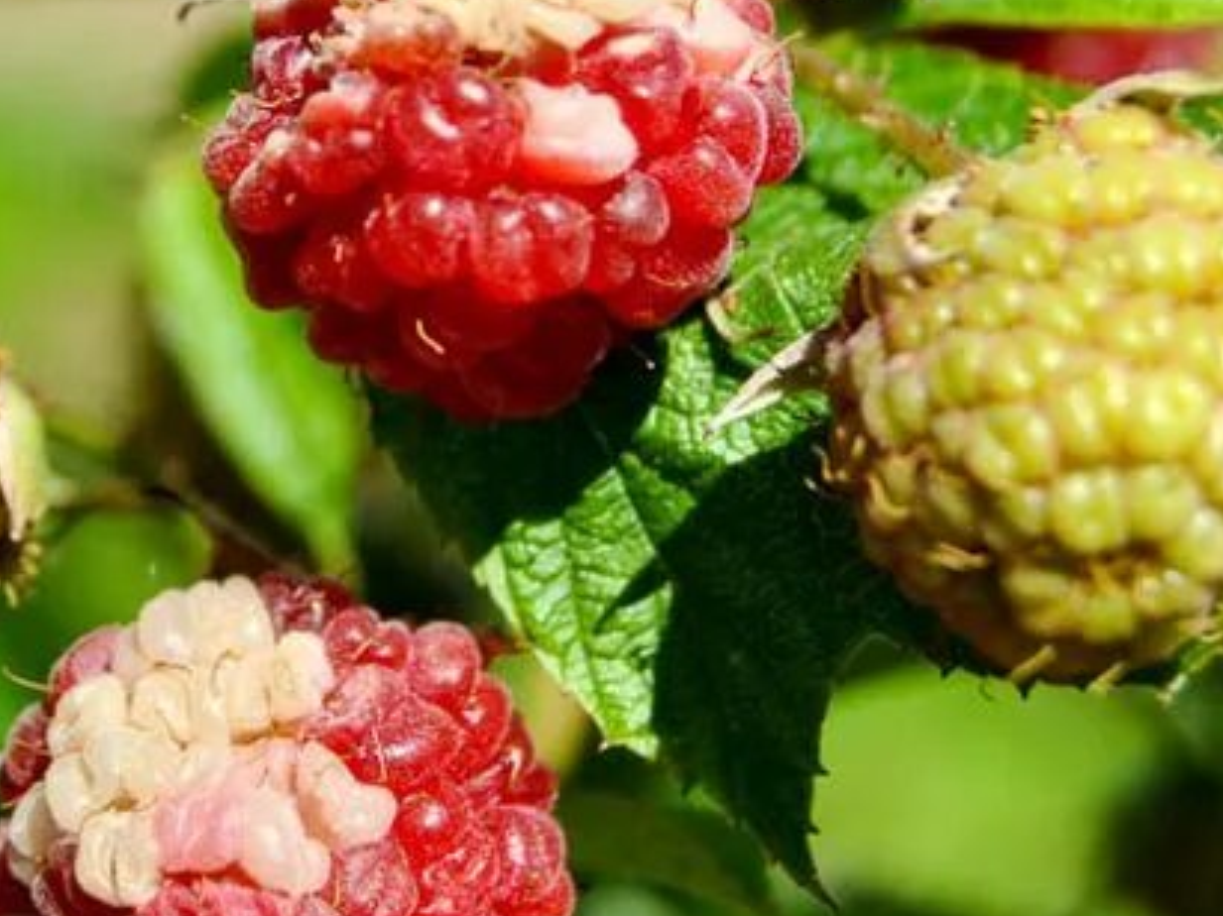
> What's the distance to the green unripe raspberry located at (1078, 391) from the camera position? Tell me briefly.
The estimated depth of the green unripe raspberry located at (1078, 391) from the camera is 14.3cm.
